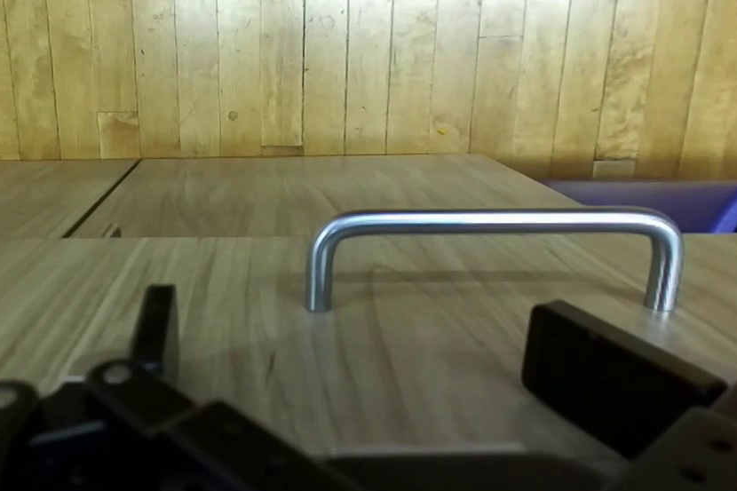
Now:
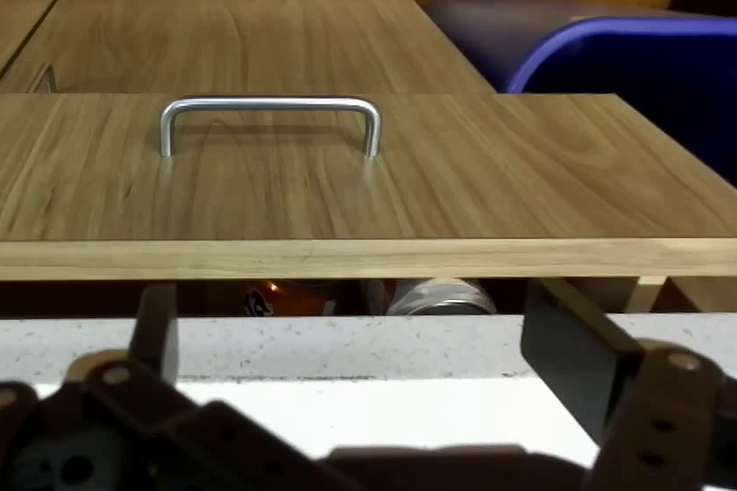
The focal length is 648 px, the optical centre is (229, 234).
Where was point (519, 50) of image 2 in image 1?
[704, 206]
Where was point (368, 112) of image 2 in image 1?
[659, 233]
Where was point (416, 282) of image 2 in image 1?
out of view
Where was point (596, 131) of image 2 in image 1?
out of view
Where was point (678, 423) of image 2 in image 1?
on the gripper
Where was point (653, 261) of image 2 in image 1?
out of view
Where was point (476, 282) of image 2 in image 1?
out of view
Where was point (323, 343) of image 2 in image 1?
out of view
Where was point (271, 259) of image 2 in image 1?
out of view
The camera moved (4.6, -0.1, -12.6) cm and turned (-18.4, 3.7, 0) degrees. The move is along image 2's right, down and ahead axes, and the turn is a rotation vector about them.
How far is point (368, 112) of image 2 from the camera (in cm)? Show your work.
Same point in image 1: (659, 233)
Lens distortion: small
Corrected for the turn = (659, 233) rotated by (18.4, -3.7, 0) degrees = (622, 22)
Shift in x = 622 − 368 = 254 px
Pixels from centre = 622 − 229 = 393 px
Depth = (focal length × move right − pixels from centre × move ahead) / shift = (648 × 4.6 − 393 × (-12.6)) / 254 = (2980.8 − (-4951.8)) / 254 = 7932.6 / 254 = 31.2 cm
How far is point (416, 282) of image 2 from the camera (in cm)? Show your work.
Same point in image 1: out of view, so can't triangulate
Depth by eye ≈ 30.0 cm
